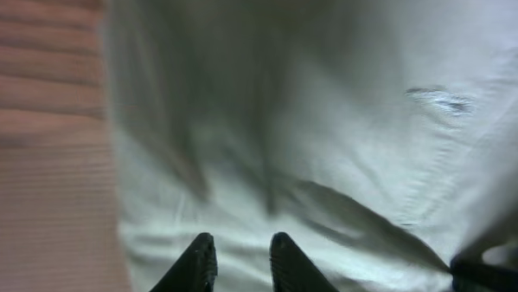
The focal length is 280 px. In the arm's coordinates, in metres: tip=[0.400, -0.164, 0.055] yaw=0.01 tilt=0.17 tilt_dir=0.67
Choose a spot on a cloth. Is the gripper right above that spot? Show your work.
Cloth: at (313, 111)
Going straight down, the gripper lands at: (226, 169)
Error right in the image ≈ 0.046 m
Error up in the image ≈ 0.032 m
Image right, in the arm's axes = (cos(yaw), sin(yaw)) = (cos(0.01), sin(0.01)) = (1.000, 0.010)
Image up, in the arm's axes = (-sin(yaw), cos(yaw)) = (-0.010, 1.000)
Move = error right × image right + error up × image up = 0.046 × (1.000, 0.010) + 0.032 × (-0.010, 1.000) = (0.046, 0.032) m
New position = tip + move = (0.400, -0.164) + (0.046, 0.032) = (0.446, -0.132) m
Length of the move = √(0.046² + 0.032²) = 0.056 m
Lined up (within 0.02 m)? 0.056 ≥ 0.02, so no
